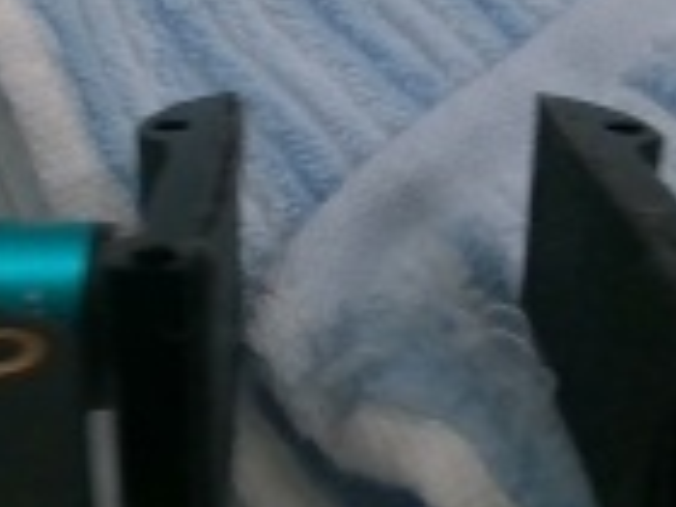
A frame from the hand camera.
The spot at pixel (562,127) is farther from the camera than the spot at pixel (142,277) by 2.3 centimeters.
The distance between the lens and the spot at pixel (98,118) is 10.8 centimeters.
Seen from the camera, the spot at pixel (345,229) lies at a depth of 11.0 centimeters.
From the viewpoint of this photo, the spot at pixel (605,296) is 8.8 centimeters away.
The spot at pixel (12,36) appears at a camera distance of 10.7 centimeters.
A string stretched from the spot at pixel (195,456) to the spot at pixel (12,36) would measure 5.3 centimeters.
